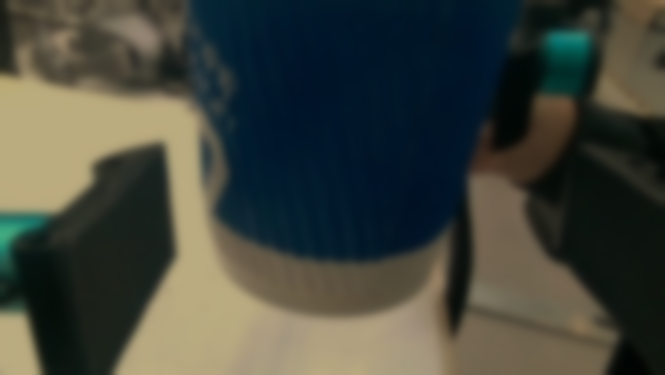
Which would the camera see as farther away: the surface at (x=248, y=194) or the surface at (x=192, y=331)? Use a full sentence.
Of the surface at (x=248, y=194) and the surface at (x=192, y=331), the one farther from the camera is the surface at (x=192, y=331).
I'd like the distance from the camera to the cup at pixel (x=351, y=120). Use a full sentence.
The camera is separated from the cup at pixel (x=351, y=120) by 0.079 m.
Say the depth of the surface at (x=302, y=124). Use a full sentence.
The depth at the surface at (x=302, y=124) is 0.081 m.
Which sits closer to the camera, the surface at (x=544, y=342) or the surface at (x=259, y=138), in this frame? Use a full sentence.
Weighing the surface at (x=544, y=342) against the surface at (x=259, y=138) for camera distance, the nearer is the surface at (x=259, y=138).
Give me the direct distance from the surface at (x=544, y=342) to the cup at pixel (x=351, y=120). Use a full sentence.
The estimated distance from the cup at pixel (x=351, y=120) to the surface at (x=544, y=342) is 1.418 m.
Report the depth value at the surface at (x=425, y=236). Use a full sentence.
The estimated depth of the surface at (x=425, y=236) from the camera is 0.098 m.
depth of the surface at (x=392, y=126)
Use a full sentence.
The z-distance from the camera to the surface at (x=392, y=126) is 0.080 m.
